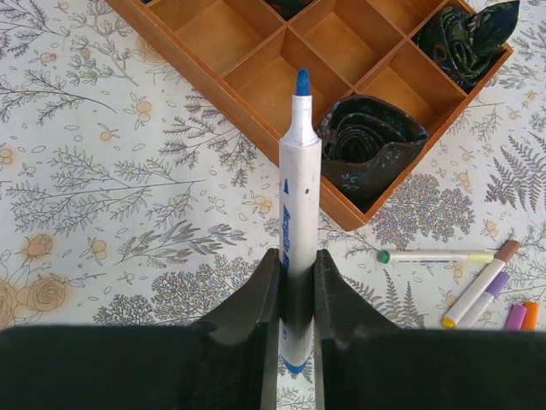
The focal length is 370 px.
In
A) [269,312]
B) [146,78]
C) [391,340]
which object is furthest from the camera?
[146,78]

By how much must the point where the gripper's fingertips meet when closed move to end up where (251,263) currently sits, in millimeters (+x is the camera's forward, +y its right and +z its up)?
(185, -29, -32)

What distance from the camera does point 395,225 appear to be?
359 mm

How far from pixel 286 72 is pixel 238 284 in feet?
0.700

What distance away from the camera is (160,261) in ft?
1.064

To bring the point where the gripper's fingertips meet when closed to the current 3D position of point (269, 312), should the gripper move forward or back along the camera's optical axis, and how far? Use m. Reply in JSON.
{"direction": "back", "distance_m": 0.063}

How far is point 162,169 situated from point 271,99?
0.406 ft

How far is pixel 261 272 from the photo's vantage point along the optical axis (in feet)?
0.372

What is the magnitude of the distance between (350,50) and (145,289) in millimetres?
311

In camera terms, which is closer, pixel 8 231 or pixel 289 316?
pixel 289 316

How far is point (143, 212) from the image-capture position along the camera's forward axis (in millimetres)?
331

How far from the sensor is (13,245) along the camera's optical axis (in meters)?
0.313

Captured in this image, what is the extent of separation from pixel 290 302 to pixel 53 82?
12.98 inches

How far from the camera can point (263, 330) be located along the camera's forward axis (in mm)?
72

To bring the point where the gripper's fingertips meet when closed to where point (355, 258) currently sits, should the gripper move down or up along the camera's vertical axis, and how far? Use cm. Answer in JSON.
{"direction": "down", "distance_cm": 3.0}

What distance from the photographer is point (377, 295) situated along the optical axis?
0.342 metres

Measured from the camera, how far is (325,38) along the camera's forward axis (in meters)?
0.386

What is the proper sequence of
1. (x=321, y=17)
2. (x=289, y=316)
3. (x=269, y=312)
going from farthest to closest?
(x=321, y=17) > (x=289, y=316) > (x=269, y=312)

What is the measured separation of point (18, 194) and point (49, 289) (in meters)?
0.084

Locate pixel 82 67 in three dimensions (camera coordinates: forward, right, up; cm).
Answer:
(35.0, -17.3, 12.5)

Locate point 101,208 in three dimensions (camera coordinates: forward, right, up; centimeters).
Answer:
(32.7, -14.6, -0.3)

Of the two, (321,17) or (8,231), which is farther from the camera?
(321,17)

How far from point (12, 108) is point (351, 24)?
33.2cm

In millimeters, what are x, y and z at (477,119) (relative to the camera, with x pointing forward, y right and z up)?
(398, 233, 98)

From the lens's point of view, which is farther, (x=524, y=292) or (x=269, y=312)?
(x=524, y=292)

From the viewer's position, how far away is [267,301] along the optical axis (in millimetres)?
91

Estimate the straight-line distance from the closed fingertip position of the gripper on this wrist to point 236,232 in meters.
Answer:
0.194
